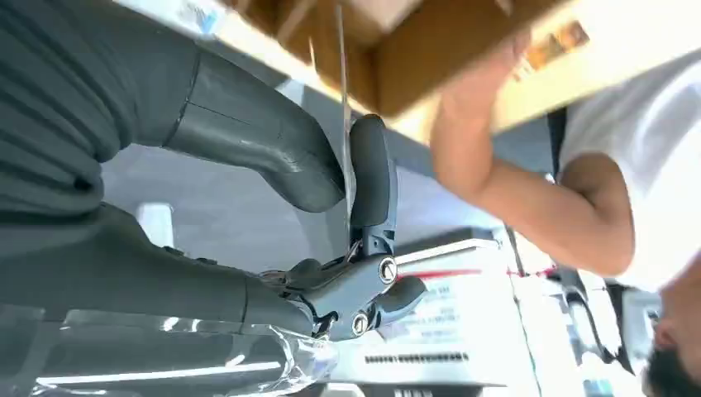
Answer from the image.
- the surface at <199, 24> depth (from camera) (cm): 26.4
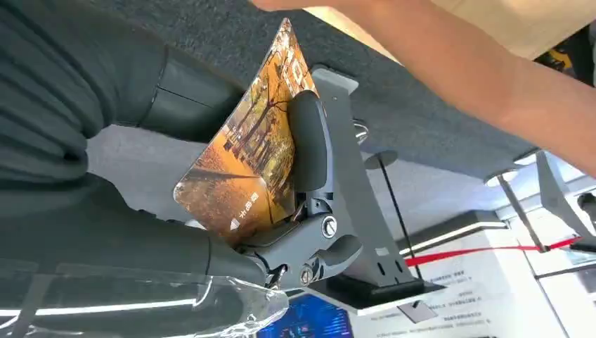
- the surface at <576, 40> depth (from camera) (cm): 63.3
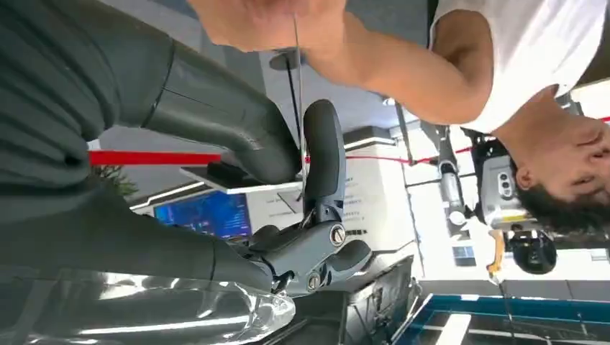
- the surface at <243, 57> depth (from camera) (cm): 131.2
